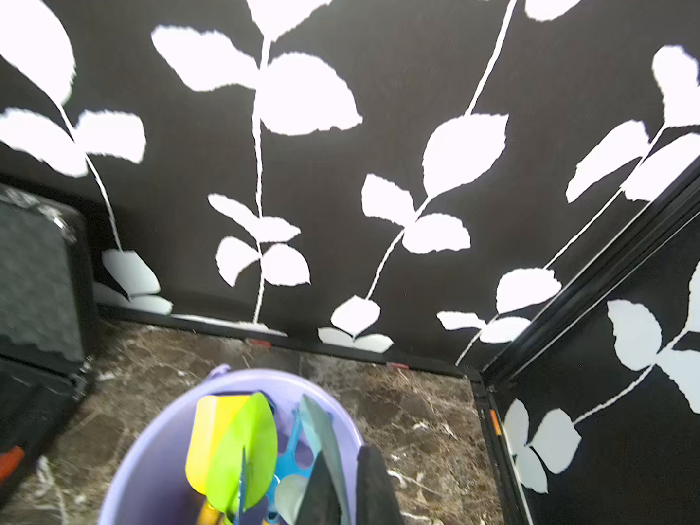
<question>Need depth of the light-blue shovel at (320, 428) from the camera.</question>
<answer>94 mm</answer>
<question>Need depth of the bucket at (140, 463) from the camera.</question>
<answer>251 mm</answer>
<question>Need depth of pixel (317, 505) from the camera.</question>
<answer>68 mm</answer>
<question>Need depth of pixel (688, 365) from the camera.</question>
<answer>368 mm</answer>
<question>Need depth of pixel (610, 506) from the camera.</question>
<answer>410 mm</answer>
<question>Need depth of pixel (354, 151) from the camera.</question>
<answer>373 mm</answer>
